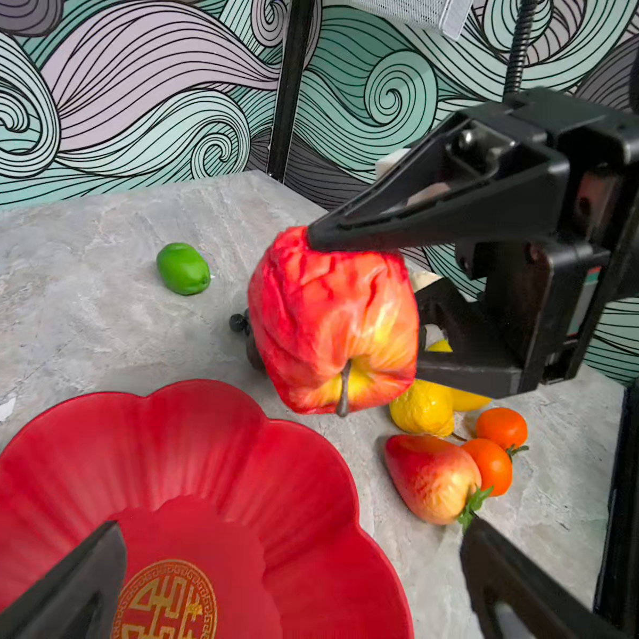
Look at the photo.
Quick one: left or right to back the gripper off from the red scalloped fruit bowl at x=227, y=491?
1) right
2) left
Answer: 1
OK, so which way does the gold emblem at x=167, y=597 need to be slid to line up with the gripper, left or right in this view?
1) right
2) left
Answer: 1
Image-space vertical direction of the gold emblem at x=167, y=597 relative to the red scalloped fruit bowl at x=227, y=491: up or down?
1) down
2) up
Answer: 1
